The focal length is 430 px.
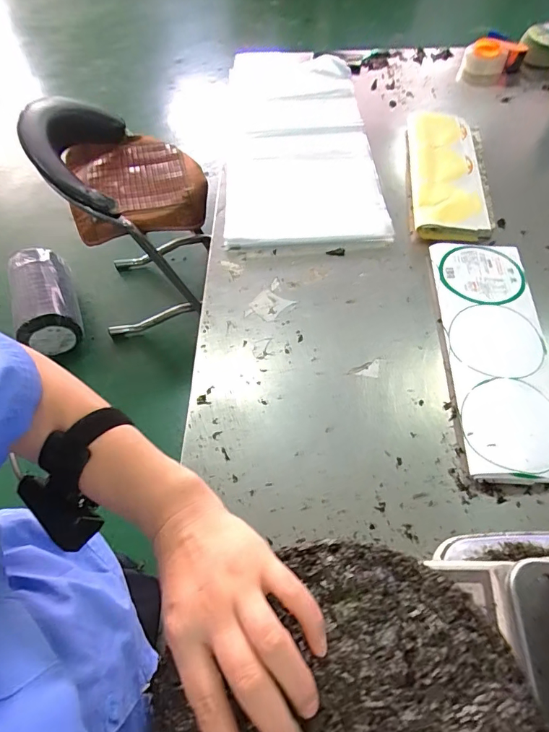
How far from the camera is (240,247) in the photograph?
958 mm

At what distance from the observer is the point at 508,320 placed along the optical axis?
2.694 feet

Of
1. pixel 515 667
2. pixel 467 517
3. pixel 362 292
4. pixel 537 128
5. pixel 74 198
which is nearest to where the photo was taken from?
pixel 515 667

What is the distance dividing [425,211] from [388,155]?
0.835 feet

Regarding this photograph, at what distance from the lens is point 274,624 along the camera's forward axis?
0.233 metres

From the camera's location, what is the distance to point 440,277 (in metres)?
0.897

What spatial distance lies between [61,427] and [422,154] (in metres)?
1.132

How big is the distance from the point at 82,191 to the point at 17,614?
96.4 centimetres

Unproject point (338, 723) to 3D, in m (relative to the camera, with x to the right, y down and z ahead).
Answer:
(0.034, 0.192, 0.233)

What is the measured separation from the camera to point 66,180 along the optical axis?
3.292 feet

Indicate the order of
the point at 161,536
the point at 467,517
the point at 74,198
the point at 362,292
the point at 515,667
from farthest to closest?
1. the point at 74,198
2. the point at 362,292
3. the point at 467,517
4. the point at 161,536
5. the point at 515,667

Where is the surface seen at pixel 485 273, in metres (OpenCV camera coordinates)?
(0.434, -0.191, 0.892)

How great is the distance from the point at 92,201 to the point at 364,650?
3.517 ft

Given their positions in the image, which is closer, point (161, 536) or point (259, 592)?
point (259, 592)

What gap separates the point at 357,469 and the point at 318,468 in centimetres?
6.5

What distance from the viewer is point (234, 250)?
0.962m

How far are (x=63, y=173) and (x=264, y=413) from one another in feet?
2.426

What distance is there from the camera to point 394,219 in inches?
39.97

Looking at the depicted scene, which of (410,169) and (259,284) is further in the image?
(410,169)

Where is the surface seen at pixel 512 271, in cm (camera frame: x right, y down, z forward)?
(49.1, -19.4, 89.5)

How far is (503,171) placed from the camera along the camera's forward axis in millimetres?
1379

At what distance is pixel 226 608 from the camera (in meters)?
0.244

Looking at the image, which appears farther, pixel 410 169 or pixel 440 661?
pixel 410 169
